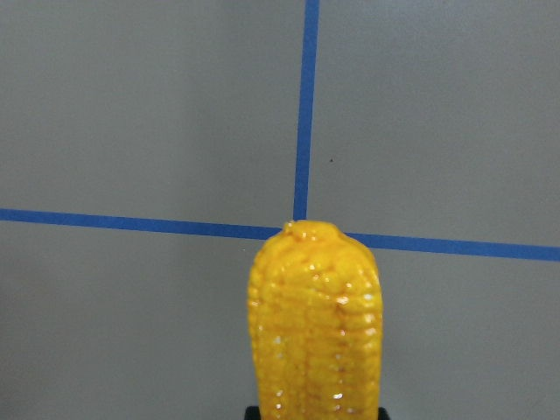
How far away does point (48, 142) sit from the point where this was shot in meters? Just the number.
0.326
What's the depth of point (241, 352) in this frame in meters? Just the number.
0.321
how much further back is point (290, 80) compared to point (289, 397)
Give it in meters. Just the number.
0.153
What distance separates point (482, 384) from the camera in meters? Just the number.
0.298
